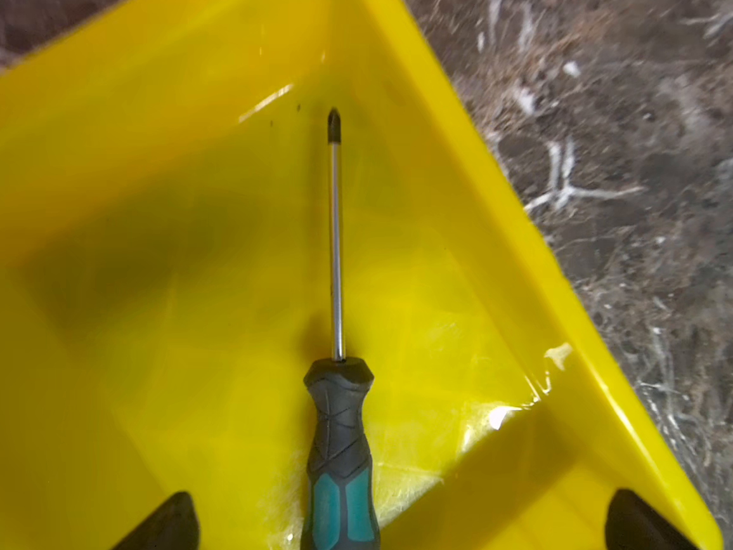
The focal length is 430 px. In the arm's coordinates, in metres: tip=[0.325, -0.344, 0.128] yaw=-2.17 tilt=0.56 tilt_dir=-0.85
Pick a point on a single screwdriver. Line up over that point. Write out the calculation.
Single screwdriver: at (338, 495)
Spot straight below the gripper: (369, 409)
Gap right in the image: about -0.014 m
Gap up in the image: about -0.022 m
Image right, in the arm's axes = (cos(yaw), sin(yaw)) = (cos(-2.17), sin(-2.17)) = (-0.564, -0.826)
Image up, in the arm's axes = (-sin(yaw), cos(yaw)) = (0.826, -0.564)
Move = gap right * image right + gap up * image up = -0.014 * (-0.564, -0.826) + (-0.022) * (0.826, -0.564) = (-0.010, 0.024) m
New position = tip + move = (0.325, -0.344) + (-0.010, 0.024) = (0.315, -0.320) m
Distance to move = sqrt((-0.010)^2 + 0.024^2) = 0.026 m
Lined up already (within 0.02 m)? 0.026 >= 0.02, so no
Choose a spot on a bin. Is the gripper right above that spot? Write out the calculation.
Bin: at (0, 180)
Spot straight below the gripper: (369, 409)
Gap right in the image: about -0.114 m
Gap up in the image: about 0.078 m
Image right, in the arm's axes = (cos(yaw), sin(yaw)) = (cos(-2.17), sin(-2.17)) = (-0.564, -0.826)
Image up, in the arm's axes = (-sin(yaw), cos(yaw)) = (0.826, -0.564)
Move = gap right * image right + gap up * image up = -0.114 * (-0.564, -0.826) + 0.078 * (0.826, -0.564) = (0.129, 0.050) m
New position = tip + move = (0.325, -0.344) + (0.129, 0.050) = (0.454, -0.294) m
Distance to move = sqrt(0.129^2 + 0.050^2) = 0.138 m
Lined up (within 0.02 m)? 0.138 >= 0.02, so no
